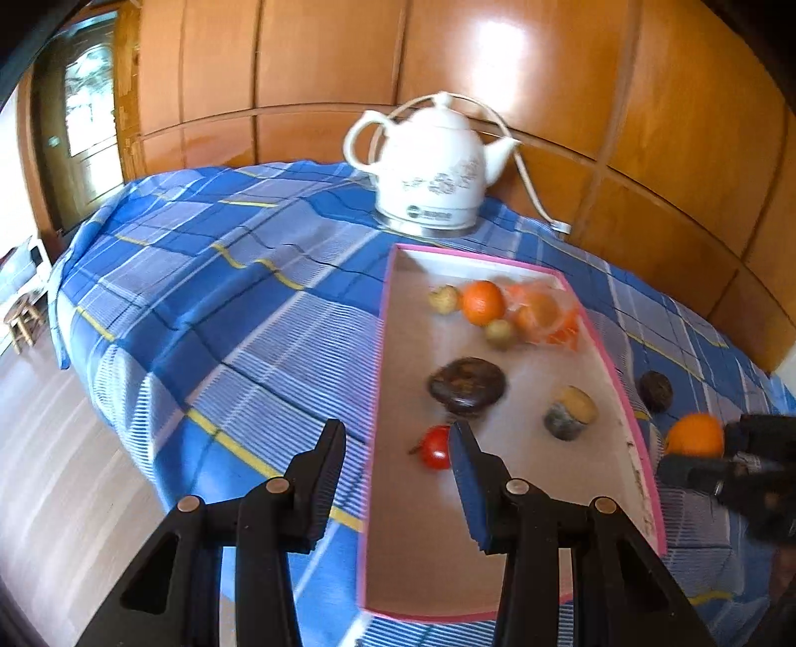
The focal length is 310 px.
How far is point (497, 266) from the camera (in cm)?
30.4
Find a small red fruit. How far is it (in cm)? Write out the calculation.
Location: (434, 448)
Endpoints: (430, 428), (430, 469)
Size in pixels = 469 − 428 = 41 px
Physical size ≈ 2.3 cm
Depth = focal length × physical size ÷ size in pixels = 310 × 2.3 ÷ 41 = 17.4 cm
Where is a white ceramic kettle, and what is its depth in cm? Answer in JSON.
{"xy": [433, 169], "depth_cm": 32.1}
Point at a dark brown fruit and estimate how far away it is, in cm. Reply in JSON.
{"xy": [466, 386], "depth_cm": 17.9}
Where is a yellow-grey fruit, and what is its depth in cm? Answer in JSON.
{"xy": [572, 413], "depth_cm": 17.4}
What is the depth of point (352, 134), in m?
0.34
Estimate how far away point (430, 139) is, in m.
0.31
